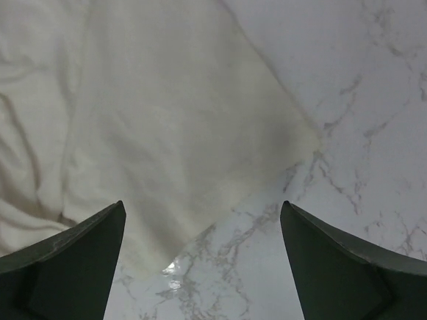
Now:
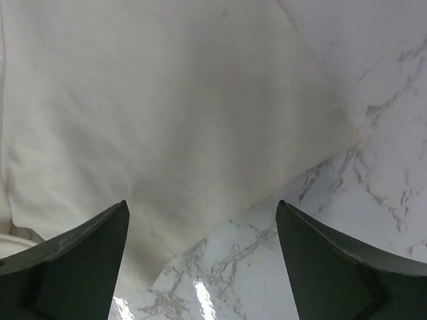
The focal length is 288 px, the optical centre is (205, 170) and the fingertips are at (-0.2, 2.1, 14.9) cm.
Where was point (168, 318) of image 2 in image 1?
[181, 301]
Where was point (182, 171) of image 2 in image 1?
[198, 170]
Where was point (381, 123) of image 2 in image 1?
[334, 135]
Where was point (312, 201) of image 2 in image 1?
[293, 192]
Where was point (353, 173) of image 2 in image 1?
[320, 170]
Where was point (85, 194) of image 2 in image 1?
[124, 189]
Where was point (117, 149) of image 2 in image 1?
[151, 154]
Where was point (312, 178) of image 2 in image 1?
[291, 175]
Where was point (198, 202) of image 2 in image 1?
[207, 195]
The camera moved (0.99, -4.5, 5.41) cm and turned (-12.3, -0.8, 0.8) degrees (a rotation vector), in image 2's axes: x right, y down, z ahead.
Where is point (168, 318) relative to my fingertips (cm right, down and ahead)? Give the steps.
In image 1: (181, 301)
Lens distortion: small
Without the rotation = (181, 301) rotated by (12.3, 0.8, -0.8) degrees = (188, 232)
Disparity in y = 232 - 318 = -86 px
Pixels from centre = 232 - 170 = 62 px
Depth = (focal length * move down - pixels from centre * move ahead) / disparity = (288 * (-4.5) - 62 * 5.41) / (-86) = (-1296 - 335.42) / (-86) = -1631.42 / (-86) = 19.0 cm
Right of the camera = (x - centre x) * depth / focal length = (168 - 205) * 19.0 / 288 = -2.4 cm
Down from the camera = (y - centre y) * depth / focal length = (318 - 170) * 19.0 / 288 = 9.8 cm
Offset = (right, down, depth) - fingertips = (-2.4, 9.8, 19.0) - (-0.2, 2.1, 14.9) = (-2.2, 7.7, 4.1) cm
Would the fingertips close on that exact spot? no
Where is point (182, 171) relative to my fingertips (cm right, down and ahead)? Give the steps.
In image 1: (198, 170)
Lens distortion: small
Without the rotation = (198, 170) rotated by (12.3, 0.8, -0.8) degrees = (201, 107)
Disparity in y = 107 - 171 = -64 px
Pixels from centre = 107 - 170 = -63 px
Depth = (focal length * move down - pixels from centre * move ahead) / disparity = (288 * (-4.5) - (-63) * 5.41) / (-64) = (-1296 - (-340.83)) / (-64) = -955.17 / (-64) = 14.9 cm
Right of the camera = (x - centre x) * depth / focal length = (182 - 205) * 14.9 / 288 = -1.2 cm
Down from the camera = (y - centre y) * depth / focal length = (171 - 170) * 14.9 / 288 = 0.1 cm
Offset = (right, down, depth) - fingertips = (-1.2, 0.1, 14.9) - (-0.2, 2.1, 14.9) = (-1.0, -2.0, 0.0) cm
Would the fingertips close on that exact spot? no
